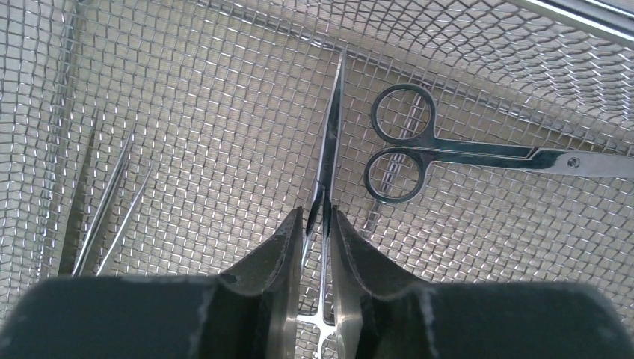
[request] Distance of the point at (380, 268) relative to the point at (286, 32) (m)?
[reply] I get 0.105 m.
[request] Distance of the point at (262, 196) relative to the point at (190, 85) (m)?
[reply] I get 0.059 m.
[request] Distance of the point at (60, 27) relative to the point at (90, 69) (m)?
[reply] I get 0.020 m.
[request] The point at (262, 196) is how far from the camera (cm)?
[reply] 15.4 cm from the camera.
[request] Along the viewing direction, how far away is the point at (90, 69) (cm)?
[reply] Its depth is about 14.3 cm.
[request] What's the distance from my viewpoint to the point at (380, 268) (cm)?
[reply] Close to 8.1 cm.
